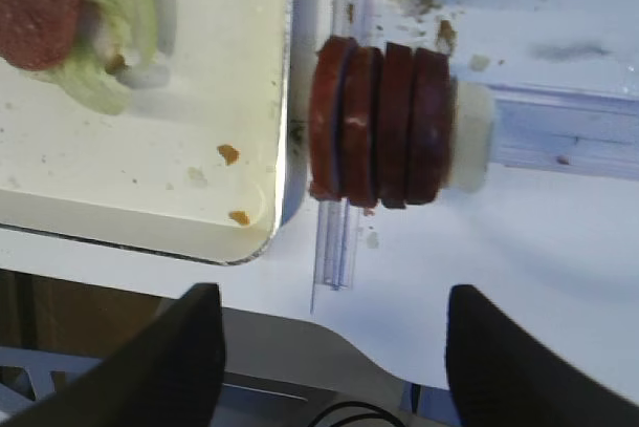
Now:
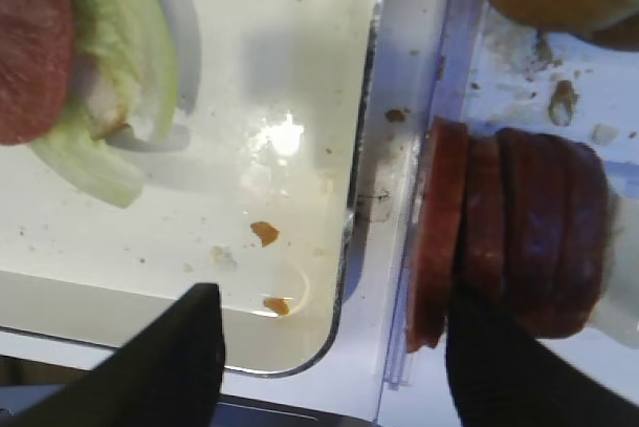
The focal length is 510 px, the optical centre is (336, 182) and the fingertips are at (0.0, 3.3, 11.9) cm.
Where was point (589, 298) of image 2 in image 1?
[439, 158]
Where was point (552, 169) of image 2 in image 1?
[407, 60]
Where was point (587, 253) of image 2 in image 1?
[433, 121]
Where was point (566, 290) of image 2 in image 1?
[417, 146]
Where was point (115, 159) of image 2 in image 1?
[111, 82]
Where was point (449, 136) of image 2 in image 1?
[335, 43]
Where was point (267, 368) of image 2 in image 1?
[227, 258]
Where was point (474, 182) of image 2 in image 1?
[349, 68]
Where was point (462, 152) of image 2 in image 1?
[343, 49]
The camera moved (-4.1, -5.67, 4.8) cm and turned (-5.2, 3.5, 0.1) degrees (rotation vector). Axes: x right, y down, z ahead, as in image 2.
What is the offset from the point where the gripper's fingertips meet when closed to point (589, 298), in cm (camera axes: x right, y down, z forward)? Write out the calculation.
Match in image 1: (439, 158)
Lens distortion: small
Corrected for the turn = (439, 158) rotated by (5.2, -3.5, -0.1) degrees = (408, 112)
Shift in y = 112 - 298 = -186 px
Pixels from centre = 112 - 182 = -70 px
Depth = (focal length * move down - pixels from centre * move ahead) / shift = (510 * (-5.67) - (-70) * 4.8) / (-186) = (-2891.7 - (-336)) / (-186) = -2555.7 / (-186) = 13.7 cm
Right of the camera = (x - centre x) * depth / focal length = (589 - 336) * 13.7 / 510 = 6.8 cm
Down from the camera = (y - centre y) * depth / focal length = (298 - 182) * 13.7 / 510 = 3.1 cm
From the fingertips = (right, down, depth) - fingertips = (6.8, 3.1, 13.7) - (0.0, 3.3, 11.9) = (6.8, -0.2, 1.8) cm
Between the fingers? no
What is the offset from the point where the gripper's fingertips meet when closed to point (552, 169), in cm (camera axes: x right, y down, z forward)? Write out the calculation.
Match in image 1: (407, 60)
Lens distortion: small
Corrected for the turn = (407, 60) rotated by (5.2, -3.5, -0.1) degrees = (377, 11)
Shift in x = 377 - 552 = -175 px
Pixels from centre = 377 - 336 = 41 px
Depth = (focal length * move right - pixels from centre * move ahead) / shift = (510 * (-4.1) - 41 * 4.8) / (-175) = (-2091 - 196.8) / (-175) = -2287.8 / (-175) = 13.1 cm
Right of the camera = (x - centre x) * depth / focal length = (552 - 336) * 13.1 / 510 = 5.5 cm
Down from the camera = (y - centre y) * depth / focal length = (169 - 182) * 13.1 / 510 = -0.3 cm
From the fingertips = (right, down, depth) - fingertips = (5.5, -0.3, 13.1) - (0.0, 3.3, 11.9) = (5.5, -3.6, 1.2) cm
Between the fingers? no
